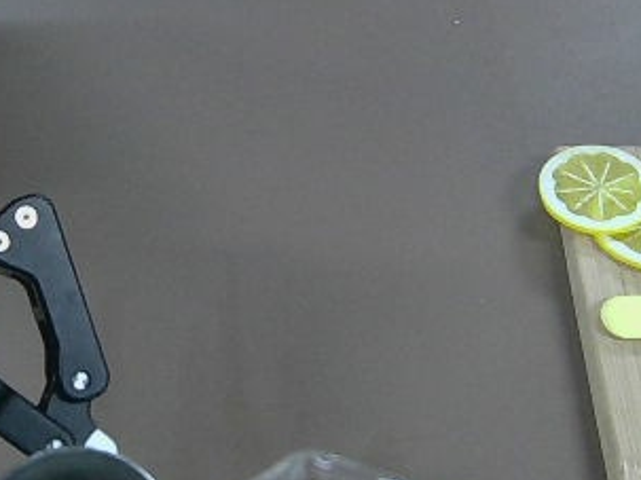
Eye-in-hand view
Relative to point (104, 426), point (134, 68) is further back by 13.5 cm.
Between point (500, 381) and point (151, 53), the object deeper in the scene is point (151, 53).
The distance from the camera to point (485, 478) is 44.3 cm.
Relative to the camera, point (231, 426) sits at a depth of 45.3 cm.
